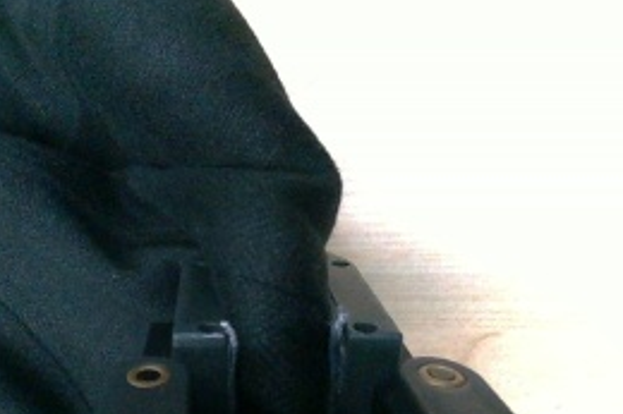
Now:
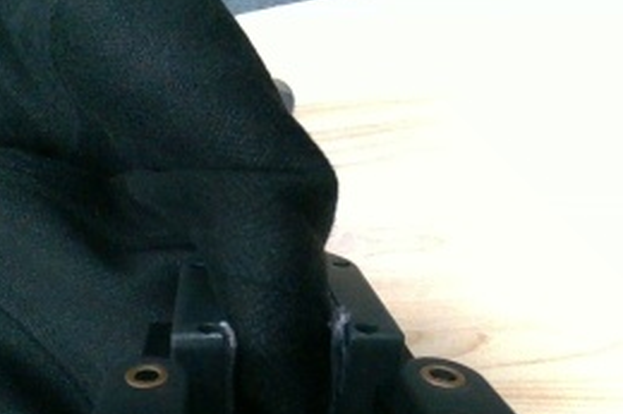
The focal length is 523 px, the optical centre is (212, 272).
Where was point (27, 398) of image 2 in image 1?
moved
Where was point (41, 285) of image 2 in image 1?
moved
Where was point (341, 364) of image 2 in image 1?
on the gripper
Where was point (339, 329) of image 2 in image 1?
on the gripper
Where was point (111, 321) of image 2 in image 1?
moved
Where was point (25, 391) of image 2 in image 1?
moved
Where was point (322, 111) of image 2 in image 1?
out of view
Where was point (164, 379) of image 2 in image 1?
on the gripper
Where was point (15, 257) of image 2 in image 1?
moved
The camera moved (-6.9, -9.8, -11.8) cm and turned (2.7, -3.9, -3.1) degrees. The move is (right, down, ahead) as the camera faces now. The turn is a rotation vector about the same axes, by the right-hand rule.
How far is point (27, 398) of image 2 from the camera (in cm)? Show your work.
Same point in image 1: it moved, so can't triangulate
Estimated depth: about 12.1 cm
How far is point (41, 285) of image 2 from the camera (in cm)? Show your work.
Same point in image 1: it moved, so can't triangulate
Estimated depth: about 13.4 cm
